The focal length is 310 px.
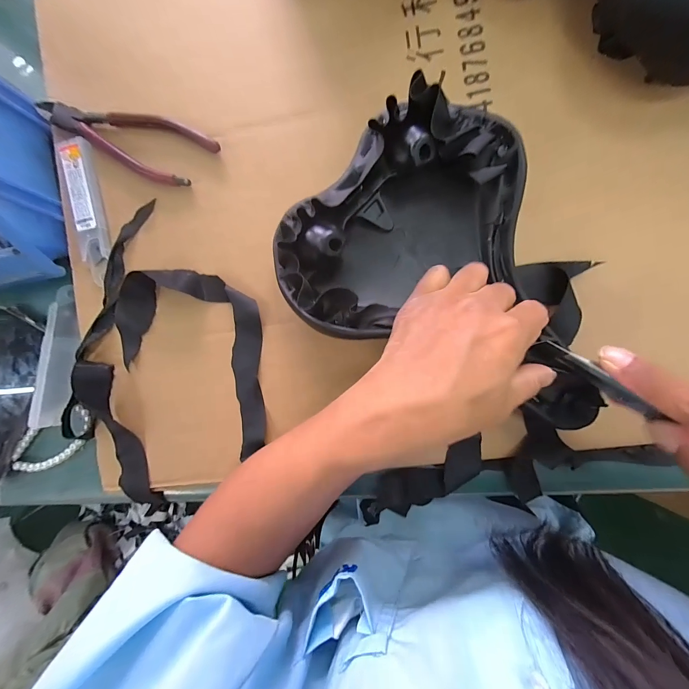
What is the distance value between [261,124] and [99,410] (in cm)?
28.3

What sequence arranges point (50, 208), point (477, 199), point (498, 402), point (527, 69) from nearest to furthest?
1. point (498, 402)
2. point (477, 199)
3. point (527, 69)
4. point (50, 208)

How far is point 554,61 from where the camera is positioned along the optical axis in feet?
0.795

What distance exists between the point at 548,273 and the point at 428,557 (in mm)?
240

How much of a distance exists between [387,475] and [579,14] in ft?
1.270

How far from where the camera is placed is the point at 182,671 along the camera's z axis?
0.137m

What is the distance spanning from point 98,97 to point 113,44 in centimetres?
5.5

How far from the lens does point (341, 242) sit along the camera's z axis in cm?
20.1

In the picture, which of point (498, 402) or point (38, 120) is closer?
point (498, 402)

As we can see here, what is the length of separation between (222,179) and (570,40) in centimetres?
29.3

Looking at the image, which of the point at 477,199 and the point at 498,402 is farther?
the point at 477,199

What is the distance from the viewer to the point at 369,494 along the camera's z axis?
26.7cm

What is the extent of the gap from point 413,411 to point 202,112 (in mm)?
305

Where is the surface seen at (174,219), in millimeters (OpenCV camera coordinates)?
(-148, -109, 274)

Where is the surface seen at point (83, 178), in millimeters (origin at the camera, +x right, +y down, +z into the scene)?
(-227, -145, 274)

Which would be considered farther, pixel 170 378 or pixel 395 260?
pixel 170 378

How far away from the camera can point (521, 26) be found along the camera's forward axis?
244 millimetres

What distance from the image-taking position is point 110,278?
0.279 metres

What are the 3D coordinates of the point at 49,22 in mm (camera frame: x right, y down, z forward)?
(-270, -295, 288)

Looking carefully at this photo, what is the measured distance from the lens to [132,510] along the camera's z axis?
3.514 ft

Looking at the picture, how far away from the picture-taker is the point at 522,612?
0.164 metres

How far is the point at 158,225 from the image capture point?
27.5 centimetres

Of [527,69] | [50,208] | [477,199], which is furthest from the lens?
[50,208]
